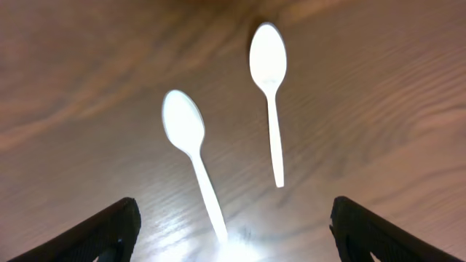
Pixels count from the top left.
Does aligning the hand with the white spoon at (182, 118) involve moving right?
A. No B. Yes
A

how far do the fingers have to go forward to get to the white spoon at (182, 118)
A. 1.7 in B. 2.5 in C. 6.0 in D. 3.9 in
C

